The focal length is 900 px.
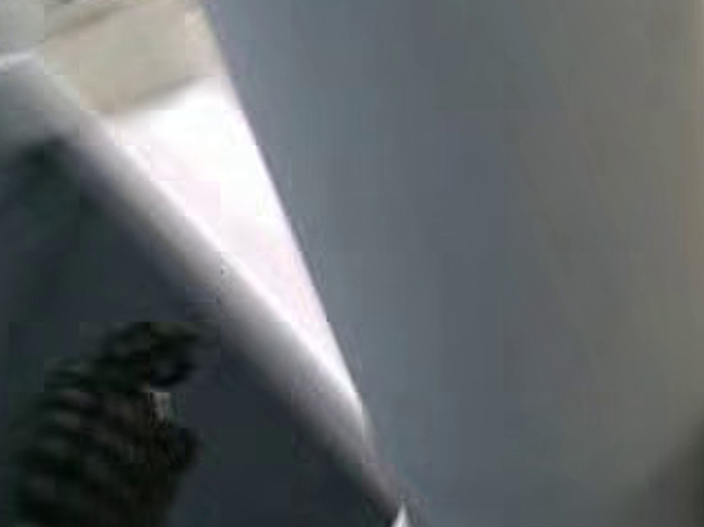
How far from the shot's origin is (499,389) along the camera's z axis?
0.221ft

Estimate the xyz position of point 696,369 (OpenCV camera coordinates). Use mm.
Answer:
(28, 9, 71)

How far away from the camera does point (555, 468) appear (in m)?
0.071

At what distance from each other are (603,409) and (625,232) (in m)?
0.014

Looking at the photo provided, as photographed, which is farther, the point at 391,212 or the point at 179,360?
the point at 179,360

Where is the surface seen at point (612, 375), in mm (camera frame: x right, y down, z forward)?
(20, 9, 67)

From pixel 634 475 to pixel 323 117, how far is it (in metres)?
0.039

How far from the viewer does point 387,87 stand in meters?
0.061

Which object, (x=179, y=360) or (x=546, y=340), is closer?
(x=546, y=340)

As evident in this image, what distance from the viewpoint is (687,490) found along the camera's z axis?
0.077 meters

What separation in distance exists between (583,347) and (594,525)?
0.019m

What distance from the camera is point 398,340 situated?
2.68 inches

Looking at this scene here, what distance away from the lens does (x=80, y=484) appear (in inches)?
2.80

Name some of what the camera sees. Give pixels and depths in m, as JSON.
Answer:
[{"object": "leg", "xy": [539, 270], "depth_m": 0.063}]

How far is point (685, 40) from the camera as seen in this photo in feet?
0.213

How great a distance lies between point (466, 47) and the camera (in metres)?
0.060
